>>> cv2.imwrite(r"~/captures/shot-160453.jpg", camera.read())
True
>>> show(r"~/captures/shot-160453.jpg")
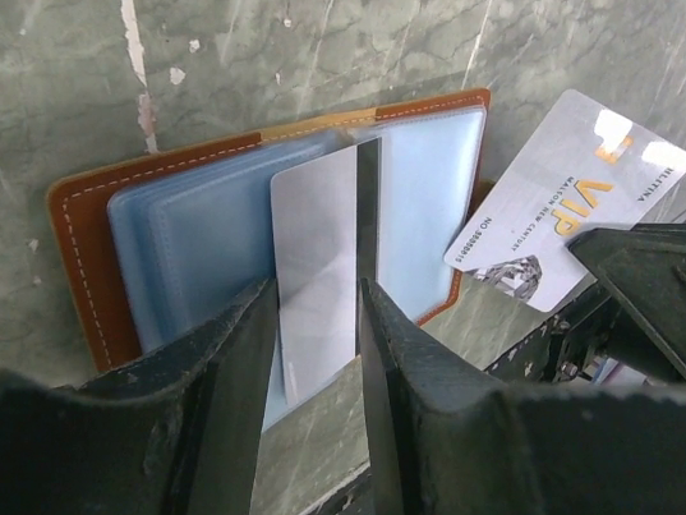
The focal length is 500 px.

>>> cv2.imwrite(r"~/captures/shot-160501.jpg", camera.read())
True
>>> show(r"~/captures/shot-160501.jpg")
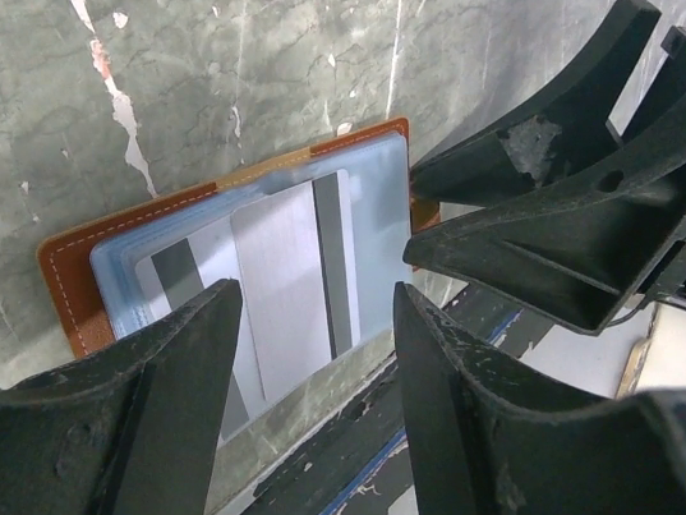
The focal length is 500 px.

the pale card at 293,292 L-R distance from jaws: 2 cm to the left.
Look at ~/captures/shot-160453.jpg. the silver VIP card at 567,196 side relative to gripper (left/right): Right.
